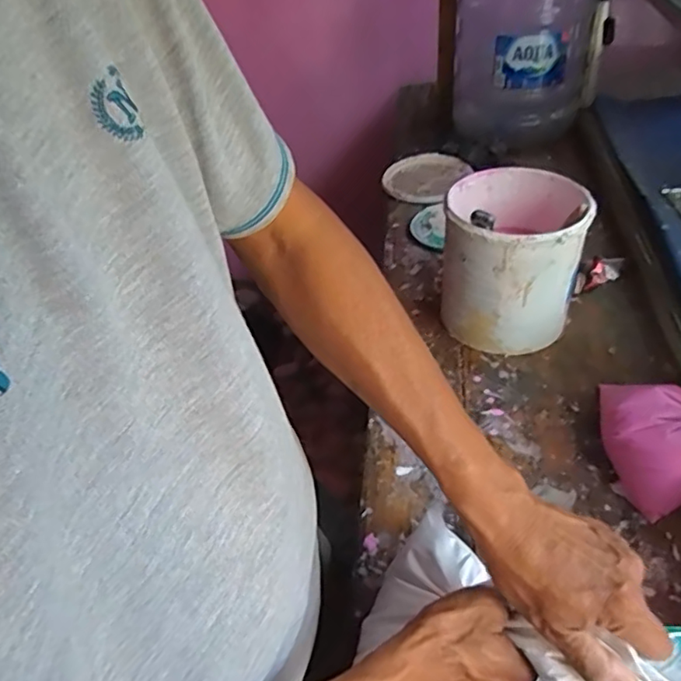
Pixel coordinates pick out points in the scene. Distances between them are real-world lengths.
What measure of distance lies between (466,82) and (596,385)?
82.0cm

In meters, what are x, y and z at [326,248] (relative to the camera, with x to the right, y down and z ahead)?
(-0.008, -0.056, 0.351)

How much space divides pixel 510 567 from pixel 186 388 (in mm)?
211

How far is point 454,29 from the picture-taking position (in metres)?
1.235

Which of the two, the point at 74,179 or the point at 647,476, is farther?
the point at 647,476

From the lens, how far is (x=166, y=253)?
0.237 meters

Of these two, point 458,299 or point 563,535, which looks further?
point 458,299

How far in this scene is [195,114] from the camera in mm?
267

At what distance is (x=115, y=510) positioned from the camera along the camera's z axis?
0.809ft

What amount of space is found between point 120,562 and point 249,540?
6.7 cm

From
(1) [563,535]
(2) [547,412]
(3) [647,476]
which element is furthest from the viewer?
(2) [547,412]

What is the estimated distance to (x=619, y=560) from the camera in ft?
1.074

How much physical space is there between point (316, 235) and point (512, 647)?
0.282 meters

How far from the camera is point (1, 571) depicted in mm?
191

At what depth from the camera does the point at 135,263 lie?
0.234 metres

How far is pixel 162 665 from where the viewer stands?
0.268m

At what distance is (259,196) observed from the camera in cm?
31.4

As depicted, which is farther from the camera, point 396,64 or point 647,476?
point 396,64

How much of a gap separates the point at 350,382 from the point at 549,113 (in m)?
1.118

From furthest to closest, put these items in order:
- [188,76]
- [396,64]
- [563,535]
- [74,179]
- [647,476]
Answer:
[396,64] > [647,476] > [563,535] > [188,76] > [74,179]

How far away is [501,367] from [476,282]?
124 millimetres

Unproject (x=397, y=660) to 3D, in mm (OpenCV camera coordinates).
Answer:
(33, 187, 336)

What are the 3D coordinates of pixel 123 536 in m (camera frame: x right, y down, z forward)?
(-0.094, 0.085, 0.249)
